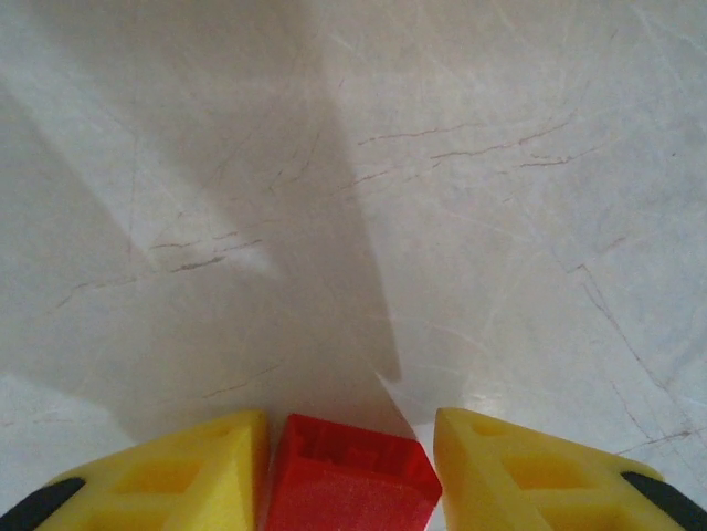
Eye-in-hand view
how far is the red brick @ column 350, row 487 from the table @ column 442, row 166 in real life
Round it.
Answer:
6 cm
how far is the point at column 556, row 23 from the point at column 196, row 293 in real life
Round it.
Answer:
9 cm
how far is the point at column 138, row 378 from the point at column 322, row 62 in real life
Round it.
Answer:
7 cm
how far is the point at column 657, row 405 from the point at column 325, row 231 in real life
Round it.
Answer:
9 cm
